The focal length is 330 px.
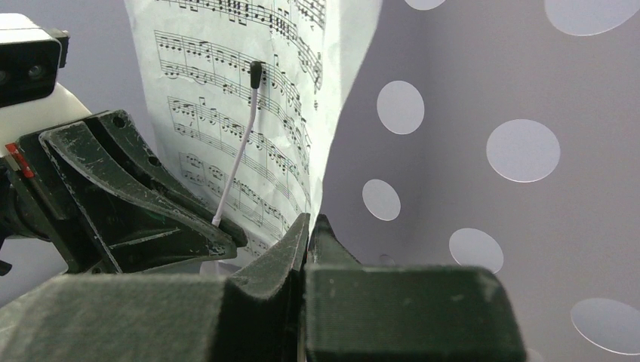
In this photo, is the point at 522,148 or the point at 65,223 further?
the point at 65,223

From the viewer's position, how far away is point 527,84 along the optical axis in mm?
90

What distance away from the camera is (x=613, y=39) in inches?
2.96

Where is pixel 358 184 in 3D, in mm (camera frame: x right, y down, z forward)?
(15, 2, 150)

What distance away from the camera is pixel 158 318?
0.101 feet

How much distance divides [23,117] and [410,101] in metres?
0.217

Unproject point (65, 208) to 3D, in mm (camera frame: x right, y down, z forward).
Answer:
(-148, 17, 184)

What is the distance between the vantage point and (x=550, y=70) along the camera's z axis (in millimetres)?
85

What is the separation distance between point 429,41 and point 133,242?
199 millimetres

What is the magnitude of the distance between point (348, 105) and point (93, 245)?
0.586 feet

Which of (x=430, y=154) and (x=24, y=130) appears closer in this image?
(x=430, y=154)

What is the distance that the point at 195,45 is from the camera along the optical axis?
19.1cm

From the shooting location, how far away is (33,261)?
0.705 m

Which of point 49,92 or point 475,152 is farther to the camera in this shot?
point 49,92

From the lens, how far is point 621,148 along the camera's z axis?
8.1 cm

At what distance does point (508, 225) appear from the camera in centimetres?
10.8

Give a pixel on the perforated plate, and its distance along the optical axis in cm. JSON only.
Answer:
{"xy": [453, 189], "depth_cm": 11.8}

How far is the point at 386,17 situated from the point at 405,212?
7.5 cm
